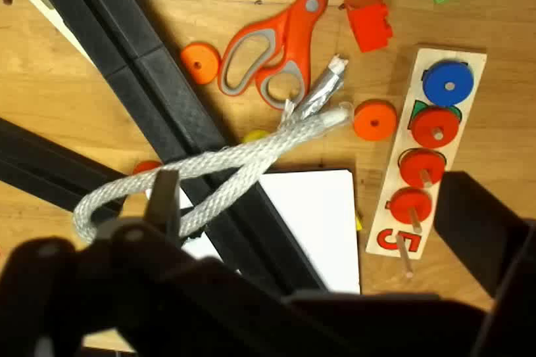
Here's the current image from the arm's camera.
The z-distance from the camera to the blue disc at (446, 80) is 387 mm.
To fit around the orange disc at (201, 57), the fingers should spread 31 mm.
The vector from the orange disc at (201, 57) to the blue disc at (446, 80) has a length of 202 mm.
